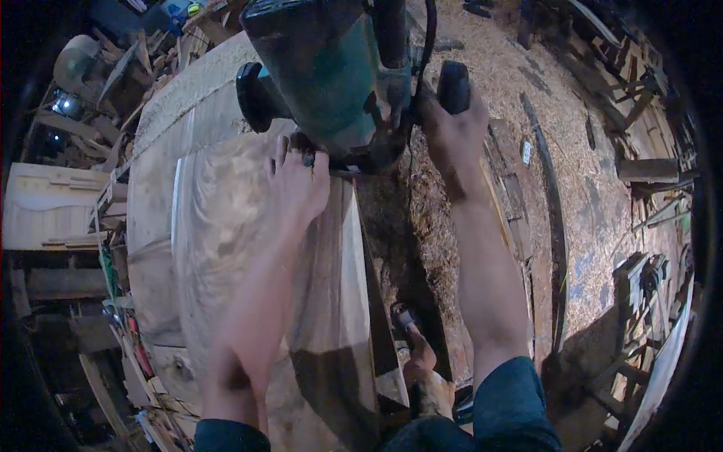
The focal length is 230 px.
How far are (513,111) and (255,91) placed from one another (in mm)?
1597

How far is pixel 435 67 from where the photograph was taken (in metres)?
1.23

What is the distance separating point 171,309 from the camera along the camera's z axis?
404mm

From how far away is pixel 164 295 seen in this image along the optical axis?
0.41 meters

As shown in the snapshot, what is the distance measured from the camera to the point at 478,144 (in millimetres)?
204

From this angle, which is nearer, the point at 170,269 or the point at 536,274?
the point at 170,269

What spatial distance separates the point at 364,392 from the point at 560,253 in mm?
1406

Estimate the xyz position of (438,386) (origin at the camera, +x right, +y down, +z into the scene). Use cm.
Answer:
(25.0, 47.4, 54.9)

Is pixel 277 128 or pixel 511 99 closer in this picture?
pixel 277 128

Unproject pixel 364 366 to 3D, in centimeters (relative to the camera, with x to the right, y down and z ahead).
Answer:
(1.3, 20.4, 30.1)

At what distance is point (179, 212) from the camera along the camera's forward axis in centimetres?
38.3

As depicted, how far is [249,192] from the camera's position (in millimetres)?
357

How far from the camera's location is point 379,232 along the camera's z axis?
3.801 ft

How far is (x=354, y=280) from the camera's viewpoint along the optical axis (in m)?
0.32

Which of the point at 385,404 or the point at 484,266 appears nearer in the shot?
the point at 484,266

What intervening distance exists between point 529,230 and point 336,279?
1211mm

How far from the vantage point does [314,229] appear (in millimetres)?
340

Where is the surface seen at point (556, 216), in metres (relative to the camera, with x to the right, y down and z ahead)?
(1.233, -0.082, 1.021)

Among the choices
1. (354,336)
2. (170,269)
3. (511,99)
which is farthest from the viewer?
(511,99)

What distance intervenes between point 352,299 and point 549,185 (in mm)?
1480

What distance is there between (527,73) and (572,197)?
3.297ft

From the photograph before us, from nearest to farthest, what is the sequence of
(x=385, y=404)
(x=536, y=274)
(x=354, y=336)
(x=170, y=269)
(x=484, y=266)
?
(x=484, y=266), (x=354, y=336), (x=385, y=404), (x=170, y=269), (x=536, y=274)

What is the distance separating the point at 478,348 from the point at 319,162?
0.33 m
